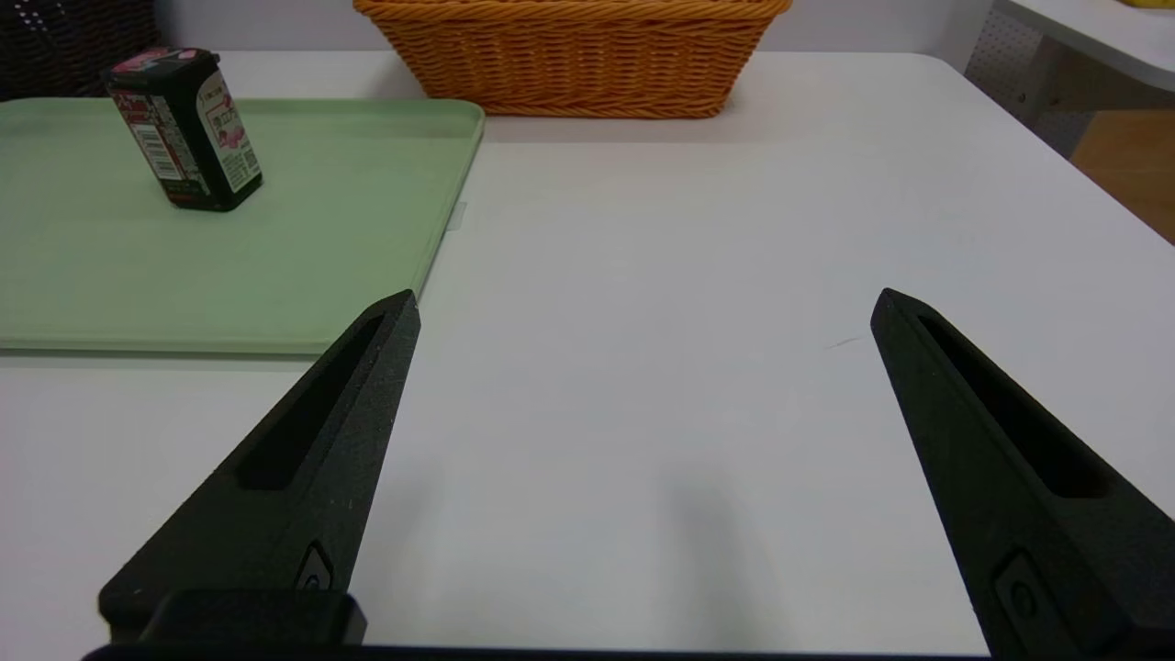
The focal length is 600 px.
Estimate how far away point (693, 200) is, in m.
0.365
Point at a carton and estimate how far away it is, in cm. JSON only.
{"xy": [184, 128], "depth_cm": 31.6}
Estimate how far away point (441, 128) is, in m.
0.436
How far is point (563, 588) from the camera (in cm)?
18.7
